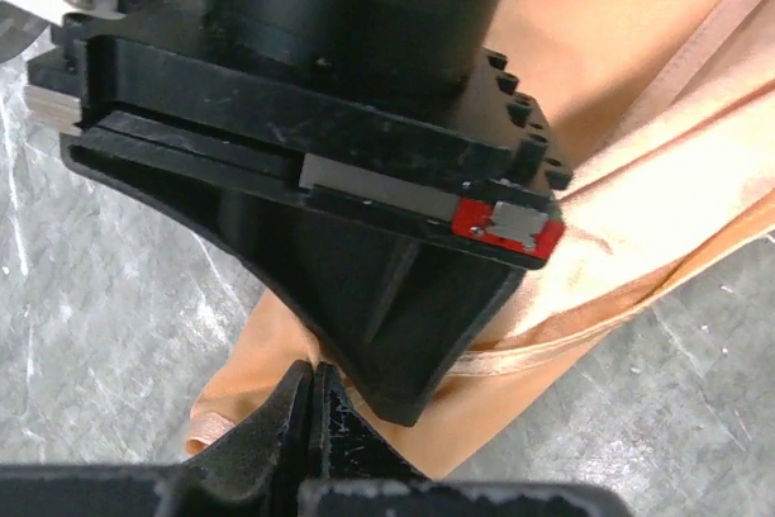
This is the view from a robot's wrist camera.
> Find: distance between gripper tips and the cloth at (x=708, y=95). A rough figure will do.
Close to 0.13 meters.
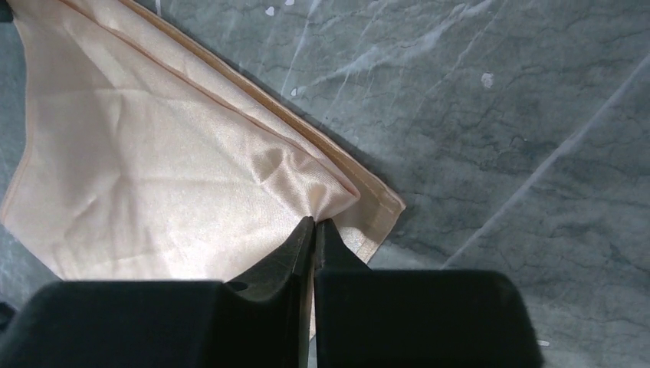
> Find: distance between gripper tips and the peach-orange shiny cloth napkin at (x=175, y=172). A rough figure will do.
Close to 0.10 meters.
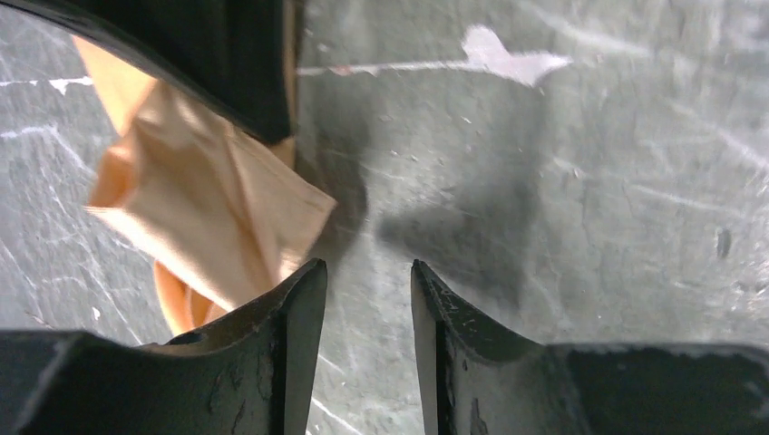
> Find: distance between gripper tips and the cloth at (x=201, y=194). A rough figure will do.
Close to 0.06 meters.
